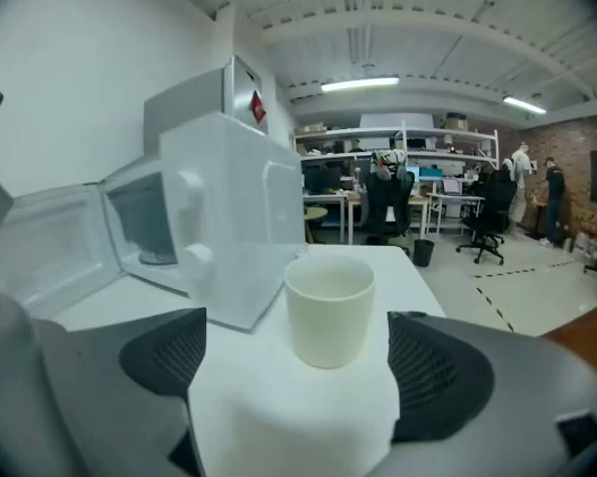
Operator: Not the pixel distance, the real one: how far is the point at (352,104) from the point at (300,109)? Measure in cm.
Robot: ~114 centimetres
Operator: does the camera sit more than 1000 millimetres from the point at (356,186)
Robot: Yes
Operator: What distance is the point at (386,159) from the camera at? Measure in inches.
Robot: 58 inches or so.
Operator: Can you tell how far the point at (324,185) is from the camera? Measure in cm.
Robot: About 289 centimetres from the camera.
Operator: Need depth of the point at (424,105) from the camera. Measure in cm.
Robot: Looks like 256 centimetres.
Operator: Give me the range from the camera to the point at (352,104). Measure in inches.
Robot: Its depth is about 117 inches.
